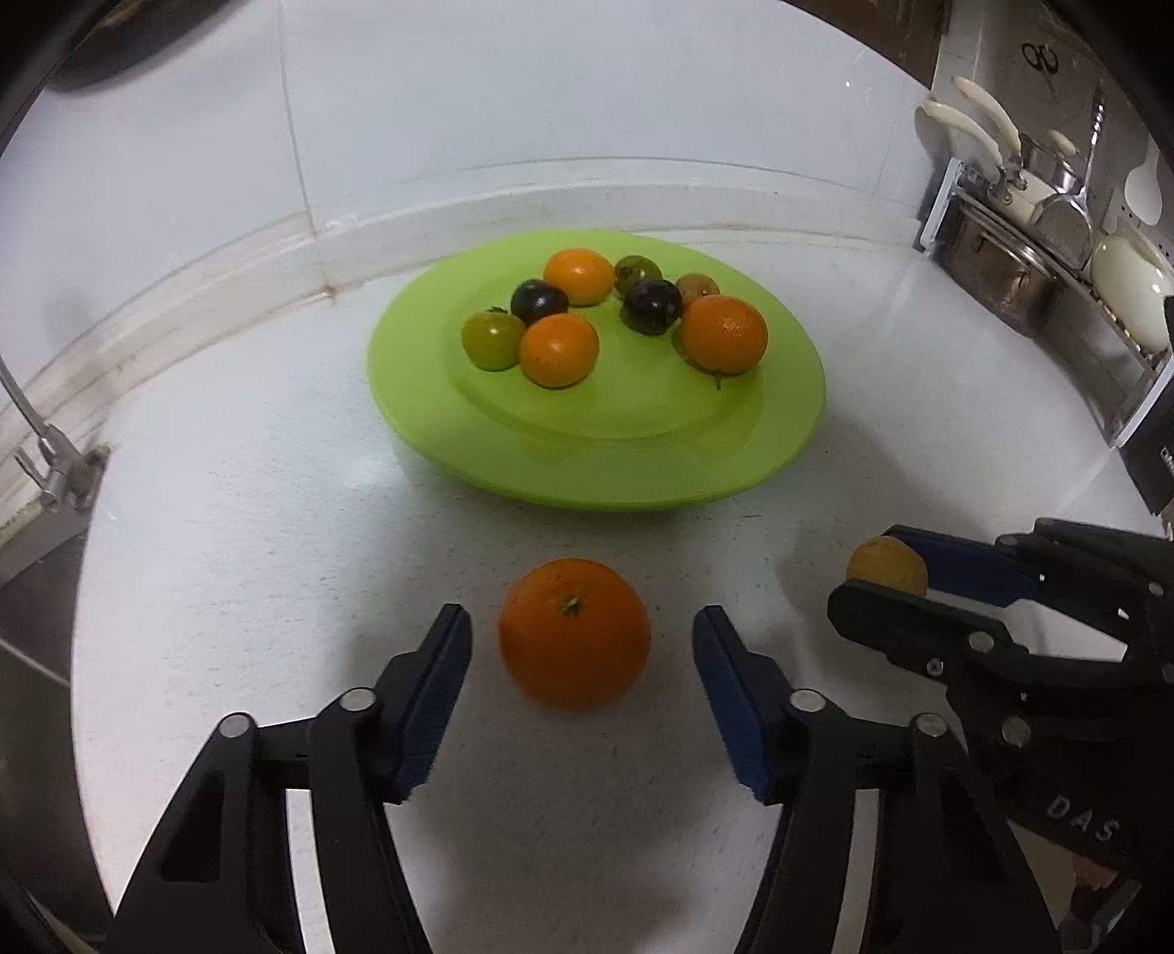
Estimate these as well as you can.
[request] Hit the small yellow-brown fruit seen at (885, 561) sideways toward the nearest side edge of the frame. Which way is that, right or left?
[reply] right
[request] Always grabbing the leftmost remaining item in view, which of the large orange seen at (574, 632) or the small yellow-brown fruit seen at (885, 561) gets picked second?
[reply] the small yellow-brown fruit
